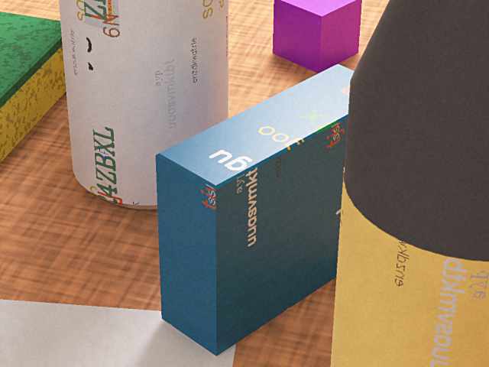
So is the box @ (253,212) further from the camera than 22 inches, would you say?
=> No
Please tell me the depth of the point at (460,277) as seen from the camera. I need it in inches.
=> Around 9.8 inches
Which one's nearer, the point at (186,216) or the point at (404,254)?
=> The point at (404,254)
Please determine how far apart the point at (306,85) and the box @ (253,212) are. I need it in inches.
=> Around 2.3 inches
